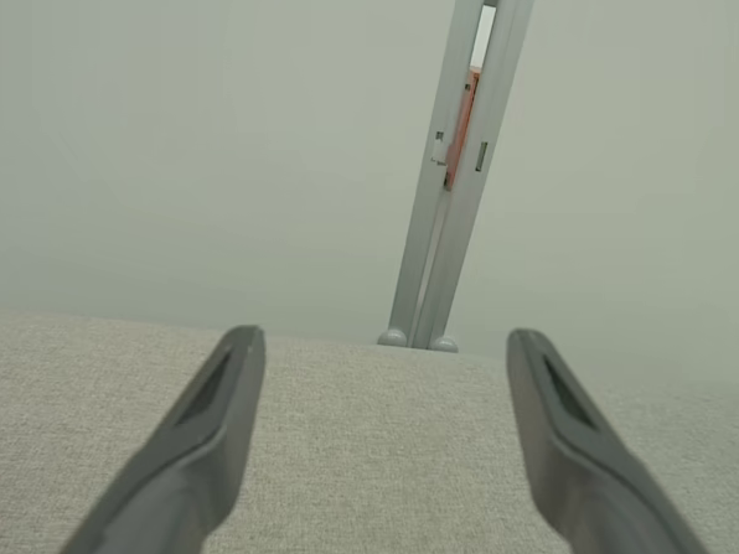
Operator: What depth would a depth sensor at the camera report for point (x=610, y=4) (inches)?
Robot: Approx. 27.2 inches.
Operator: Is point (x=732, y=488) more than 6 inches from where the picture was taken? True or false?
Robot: True.
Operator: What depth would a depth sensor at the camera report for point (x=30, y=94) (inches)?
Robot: Approx. 25.9 inches.
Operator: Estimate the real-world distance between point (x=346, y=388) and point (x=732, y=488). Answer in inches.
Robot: Approx. 10.0 inches.
